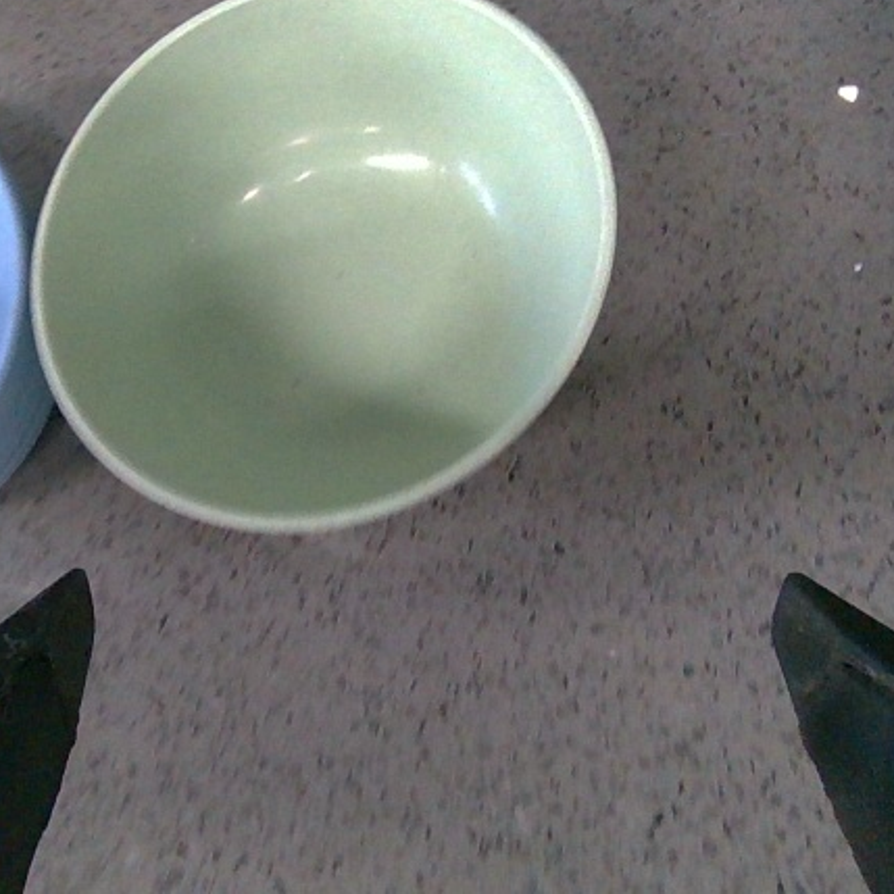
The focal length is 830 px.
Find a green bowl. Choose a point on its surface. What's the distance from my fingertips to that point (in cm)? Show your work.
Where the fingertips would meet: pixel (409, 590), depth: about 10.0 cm
Green bowl: pixel (324, 246), depth: about 23.6 cm
Forward = object depth - fingertip depth = 23.6 - 10.0 = 13.6 cm
Right of the fingertips: about -1.4 cm
Down from the fingertips: about -6.7 cm
Total distance = sqrt(forward^2 + right^2 + down^2) = sqrt(13.6^2 + (-1.4)^2 + (-6.7)^2) = 15.2 cm
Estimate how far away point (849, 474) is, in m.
0.20
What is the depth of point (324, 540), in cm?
22.2
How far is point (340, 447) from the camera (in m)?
0.21
